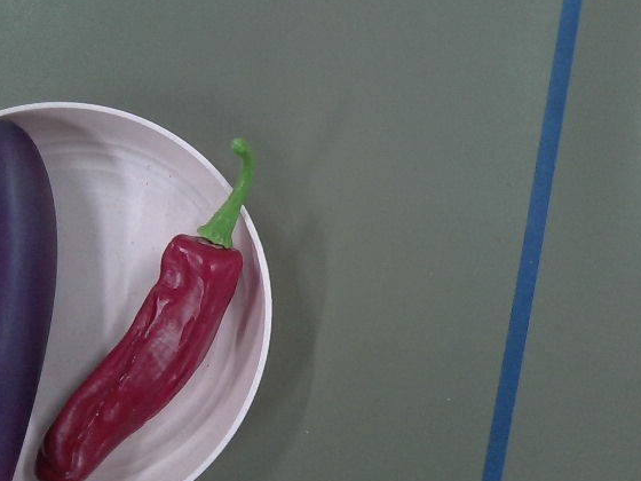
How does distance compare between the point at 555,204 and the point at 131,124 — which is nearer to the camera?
the point at 131,124

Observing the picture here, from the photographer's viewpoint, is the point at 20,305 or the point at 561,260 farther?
the point at 561,260

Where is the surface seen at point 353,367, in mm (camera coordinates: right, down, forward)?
(17, 65, 275)

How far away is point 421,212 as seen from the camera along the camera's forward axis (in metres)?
0.280

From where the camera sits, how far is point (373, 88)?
28.3 centimetres

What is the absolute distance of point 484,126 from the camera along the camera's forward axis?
0.283 metres

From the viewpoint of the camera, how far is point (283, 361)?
274 mm

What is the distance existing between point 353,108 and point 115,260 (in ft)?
0.479

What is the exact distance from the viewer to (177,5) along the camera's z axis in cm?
28.3

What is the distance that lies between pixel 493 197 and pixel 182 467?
0.205 meters

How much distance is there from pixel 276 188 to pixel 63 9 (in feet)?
0.486

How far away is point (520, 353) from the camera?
27.7cm

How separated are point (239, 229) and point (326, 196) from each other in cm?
5.2

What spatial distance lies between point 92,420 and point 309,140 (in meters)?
0.170

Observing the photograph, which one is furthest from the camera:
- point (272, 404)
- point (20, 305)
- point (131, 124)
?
point (272, 404)

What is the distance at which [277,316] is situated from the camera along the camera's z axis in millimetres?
276

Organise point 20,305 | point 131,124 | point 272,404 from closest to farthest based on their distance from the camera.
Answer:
point 20,305
point 131,124
point 272,404

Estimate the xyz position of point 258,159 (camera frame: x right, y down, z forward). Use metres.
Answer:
(-0.033, -0.042, 0.279)

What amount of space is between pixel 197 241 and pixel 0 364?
0.096 m

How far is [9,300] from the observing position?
0.229 meters

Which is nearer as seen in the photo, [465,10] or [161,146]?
[161,146]

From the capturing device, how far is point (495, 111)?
28.4cm

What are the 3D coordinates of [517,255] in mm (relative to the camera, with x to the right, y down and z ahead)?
(104, 8, 280)
